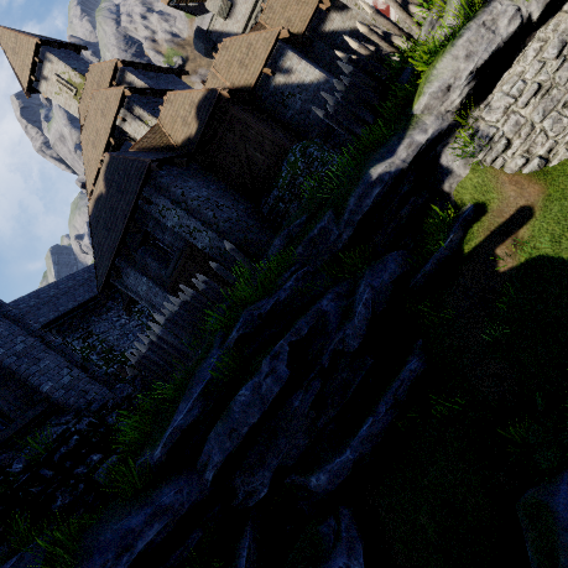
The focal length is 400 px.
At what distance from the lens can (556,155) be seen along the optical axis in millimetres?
8787

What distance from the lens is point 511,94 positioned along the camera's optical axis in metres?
8.73

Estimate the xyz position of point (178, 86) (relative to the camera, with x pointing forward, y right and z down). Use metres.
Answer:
(27.67, -7.14, -13.71)

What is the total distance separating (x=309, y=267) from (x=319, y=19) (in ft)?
53.1

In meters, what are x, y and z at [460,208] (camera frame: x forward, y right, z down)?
(9.95, 4.66, -1.99)

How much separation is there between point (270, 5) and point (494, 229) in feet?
63.1

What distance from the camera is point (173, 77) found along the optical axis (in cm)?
2863

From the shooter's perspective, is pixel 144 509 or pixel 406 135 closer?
pixel 144 509

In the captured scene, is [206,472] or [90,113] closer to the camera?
[206,472]

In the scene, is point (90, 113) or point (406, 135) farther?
point (90, 113)

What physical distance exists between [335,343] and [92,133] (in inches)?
872

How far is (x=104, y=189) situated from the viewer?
18.2 m

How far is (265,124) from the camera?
1749cm

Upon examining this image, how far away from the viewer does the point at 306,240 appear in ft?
34.9

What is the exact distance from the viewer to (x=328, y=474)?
7.82 m

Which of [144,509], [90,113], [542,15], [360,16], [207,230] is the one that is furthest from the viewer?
[90,113]

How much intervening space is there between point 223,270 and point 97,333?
61.3ft

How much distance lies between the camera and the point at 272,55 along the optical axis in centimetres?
1817

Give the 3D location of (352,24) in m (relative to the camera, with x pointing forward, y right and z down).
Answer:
(19.11, 3.44, -12.97)

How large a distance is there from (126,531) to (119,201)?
13204mm

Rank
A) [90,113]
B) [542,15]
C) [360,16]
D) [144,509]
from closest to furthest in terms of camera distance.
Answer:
1. [144,509]
2. [542,15]
3. [360,16]
4. [90,113]

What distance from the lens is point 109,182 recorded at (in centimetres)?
1778

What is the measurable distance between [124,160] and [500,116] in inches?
552
